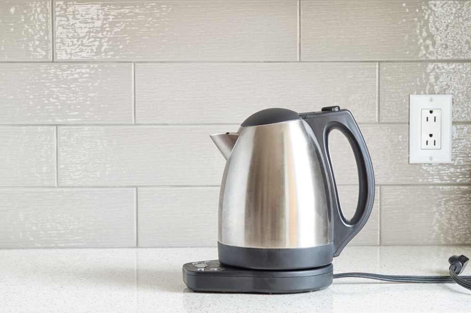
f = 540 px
Looking through the camera, the kettle power base is about 667 mm away.
In reality, the white outlet cover plate is 76 mm wide.
The bigger of the two, the subway tile located at <250, 89> or the kettle power base, is the subway tile.
Comparing how far the subway tile located at <250, 89> and the black kettle handle are from the camera, the farther is the subway tile.
As for the electric kettle located at <282, 204> and the white outlet cover plate, the farther away is the white outlet cover plate.
